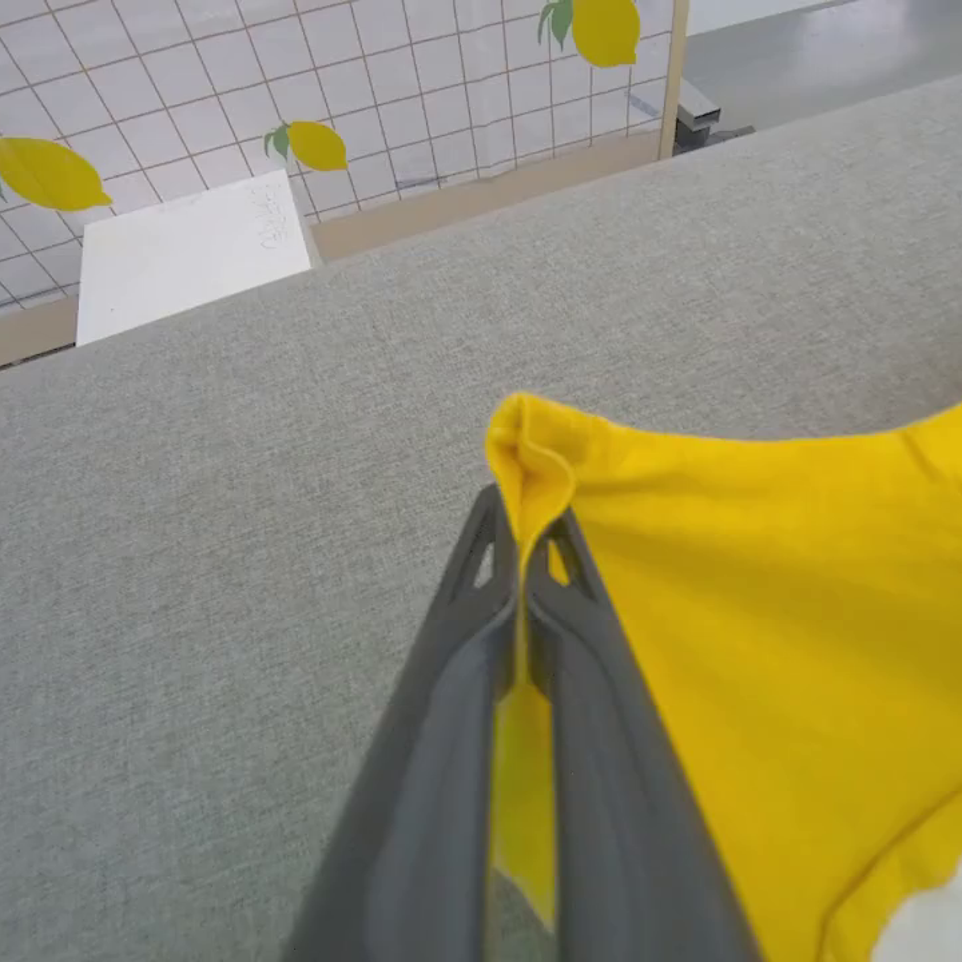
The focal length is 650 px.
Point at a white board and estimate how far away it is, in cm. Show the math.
Position in the image: (218, 242)
Opposite edges: (80, 286), (299, 213)
Size in pixels = √((299 − 80)² + (286 − 213)²) = 231 px
True size ≈ 22.0 cm
Depth = focal length × true size / size in pixels = 650 × 22.0 / 231 = 61.9 cm
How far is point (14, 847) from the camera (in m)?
0.14
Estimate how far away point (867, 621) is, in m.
0.15
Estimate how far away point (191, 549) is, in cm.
18.2
